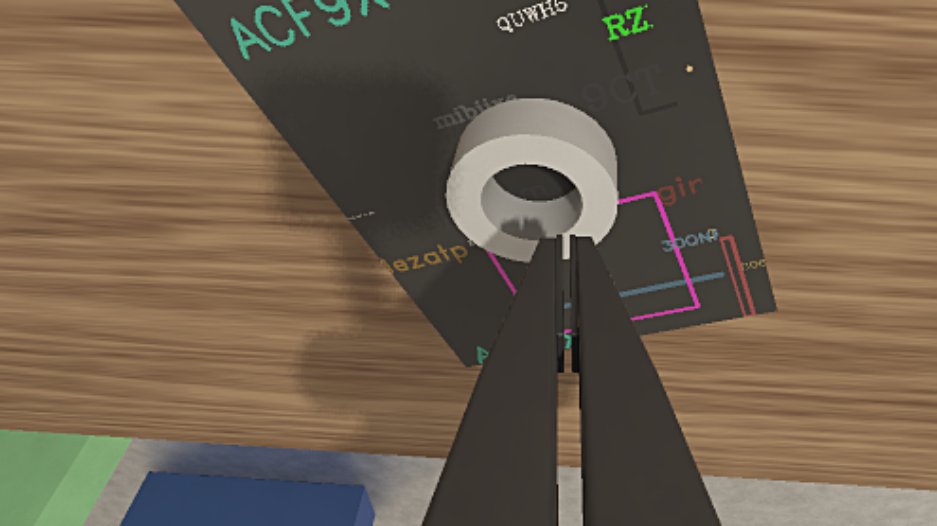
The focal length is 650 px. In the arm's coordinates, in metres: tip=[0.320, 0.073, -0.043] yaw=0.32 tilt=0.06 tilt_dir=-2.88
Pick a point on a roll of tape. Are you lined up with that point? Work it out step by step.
Roll of tape: pixel (532, 142)
Going straight down, the gripper lands at: (572, 160)
Error right in the picture ~ -0.012 m
Error up in the picture ~ 0.006 m
Picture right, in the arm's axes = (cos(yaw), sin(yaw)) = (cos(0.32), sin(0.32)) = (0.949, 0.315)
Picture up, in the arm's axes = (-sin(yaw), cos(yaw)) = (-0.315, 0.949)
Move = error right * picture right + error up * picture up = -0.012 * (0.949, 0.315) + 0.006 * (-0.315, 0.949) = (-0.013, 0.002) m
Goal = tip + move = (0.320, 0.073) + (-0.013, 0.002) = (0.307, 0.075) m
Length of the move = sqrt((-0.013)**2 + 0.002**2) = 0.013 m
Lined up (within 0.02 m)? 0.013 < 0.02, so yes
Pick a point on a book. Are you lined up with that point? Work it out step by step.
Book: pixel (479, 16)
Going straight down, the gripper lands at: (572, 160)
Error right in the picture ~ -0.027 m
Error up in the picture ~ 0.036 m
Picture right, in the arm's axes = (cos(yaw), sin(yaw)) = (cos(0.32), sin(0.32)) = (0.949, 0.315)
Picture up, in the arm's axes = (-sin(yaw), cos(yaw)) = (-0.315, 0.949)
Move = error right * picture right + error up * picture up = -0.027 * (0.949, 0.315) + 0.036 * (-0.315, 0.949) = (-0.037, 0.026) m
Goal = tip + move = (0.320, 0.073) + (-0.037, 0.026) = (0.283, 0.099) m
Length of the move = sqrt((-0.037)**2 + 0.026**2) = 0.045 m
Lined up (within 0.02 m)? 0.045 >= 0.02, so no
